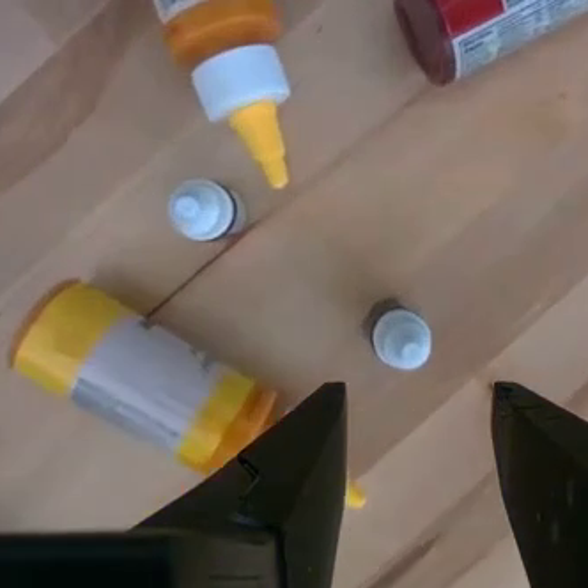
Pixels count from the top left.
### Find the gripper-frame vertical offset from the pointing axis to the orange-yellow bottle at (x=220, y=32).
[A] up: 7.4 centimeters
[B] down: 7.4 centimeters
[A]

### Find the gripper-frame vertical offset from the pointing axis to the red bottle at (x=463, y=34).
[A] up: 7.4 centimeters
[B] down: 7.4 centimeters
[A]

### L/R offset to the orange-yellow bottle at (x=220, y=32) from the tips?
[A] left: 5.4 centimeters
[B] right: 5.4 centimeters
[A]

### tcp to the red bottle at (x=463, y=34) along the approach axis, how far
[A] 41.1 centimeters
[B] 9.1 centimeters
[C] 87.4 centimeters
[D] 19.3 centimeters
[B]

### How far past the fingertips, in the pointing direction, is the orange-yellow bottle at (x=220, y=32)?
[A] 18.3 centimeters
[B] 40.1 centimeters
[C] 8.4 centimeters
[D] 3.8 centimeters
[C]

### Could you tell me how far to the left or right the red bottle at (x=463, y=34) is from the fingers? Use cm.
Right: 1.5 centimeters.

